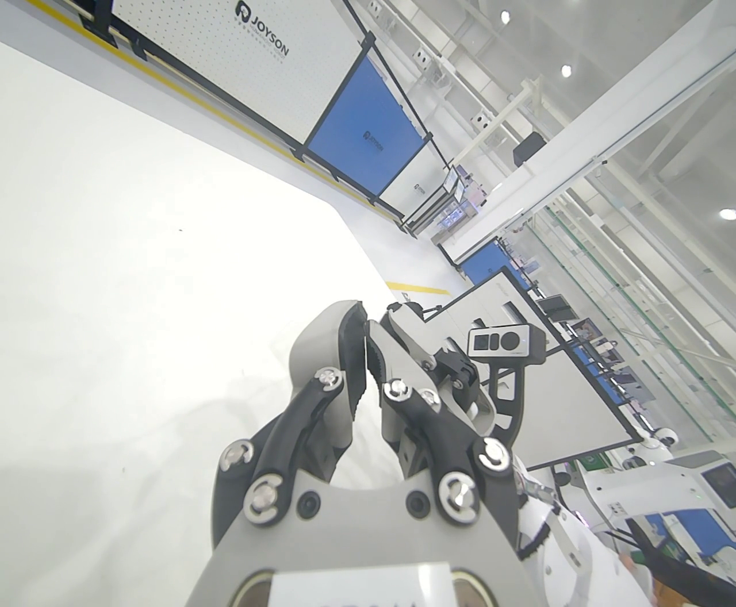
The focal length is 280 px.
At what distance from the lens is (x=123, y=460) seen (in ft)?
0.51

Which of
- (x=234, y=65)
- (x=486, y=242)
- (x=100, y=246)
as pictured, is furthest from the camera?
(x=486, y=242)

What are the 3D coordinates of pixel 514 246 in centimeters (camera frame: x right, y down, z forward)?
(267.0, -132.2, 459.7)

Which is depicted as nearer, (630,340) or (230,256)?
(230,256)

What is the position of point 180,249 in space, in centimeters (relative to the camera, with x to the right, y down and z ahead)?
(-18.7, -7.2, 26.3)

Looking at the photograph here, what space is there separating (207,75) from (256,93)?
1.001 ft

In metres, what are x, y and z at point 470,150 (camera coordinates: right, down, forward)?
(1.713, -2.730, 4.150)

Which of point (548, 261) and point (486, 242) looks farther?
point (548, 261)

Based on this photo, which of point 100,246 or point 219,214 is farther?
point 219,214

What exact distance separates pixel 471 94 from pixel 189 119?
15.889 feet

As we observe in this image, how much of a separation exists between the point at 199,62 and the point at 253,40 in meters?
0.35

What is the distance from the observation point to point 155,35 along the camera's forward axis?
4.404 feet

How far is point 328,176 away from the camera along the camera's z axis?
8.630 feet

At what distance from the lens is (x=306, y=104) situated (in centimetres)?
197.8

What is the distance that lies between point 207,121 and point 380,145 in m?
1.60

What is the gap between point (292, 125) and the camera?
207.0 cm

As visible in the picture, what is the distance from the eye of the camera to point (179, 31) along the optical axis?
1369mm

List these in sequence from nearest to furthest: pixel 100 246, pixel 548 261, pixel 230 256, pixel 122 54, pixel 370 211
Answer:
pixel 100 246 < pixel 230 256 < pixel 122 54 < pixel 370 211 < pixel 548 261

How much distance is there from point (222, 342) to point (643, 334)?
5.91 m

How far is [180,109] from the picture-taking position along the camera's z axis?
1.43 m

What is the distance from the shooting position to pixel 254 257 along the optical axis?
1.113ft

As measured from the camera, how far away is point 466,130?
4.43 metres

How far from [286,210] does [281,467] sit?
0.47m
